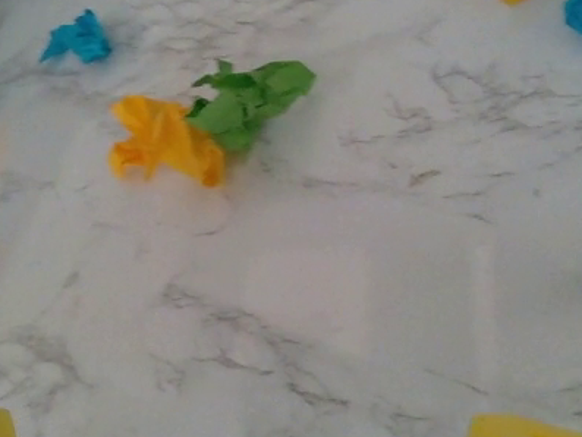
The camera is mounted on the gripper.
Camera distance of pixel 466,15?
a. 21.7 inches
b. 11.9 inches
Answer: b.
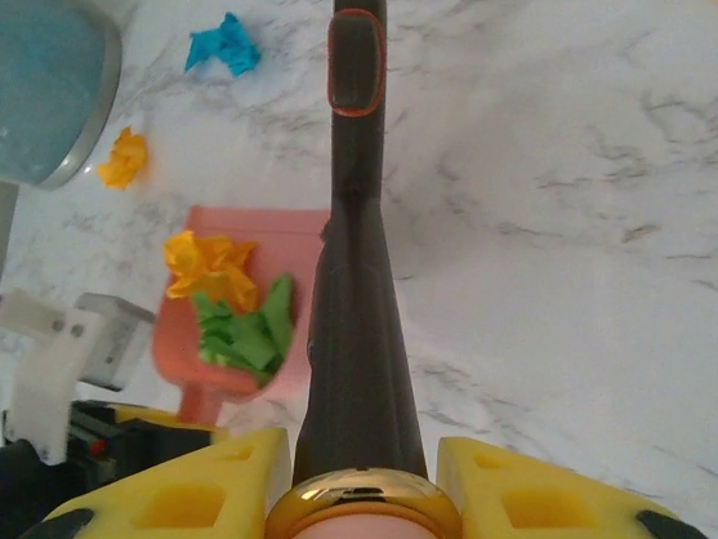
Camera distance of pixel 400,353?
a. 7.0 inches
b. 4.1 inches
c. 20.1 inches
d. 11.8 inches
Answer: b.
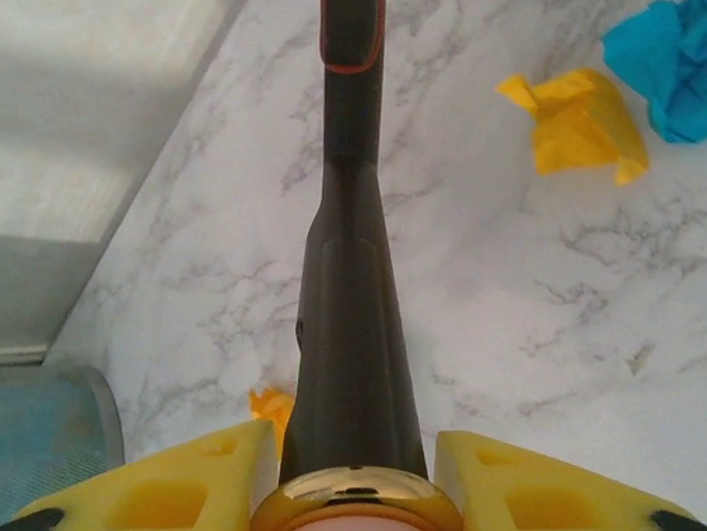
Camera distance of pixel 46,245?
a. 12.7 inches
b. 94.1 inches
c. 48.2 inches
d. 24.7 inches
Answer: d.
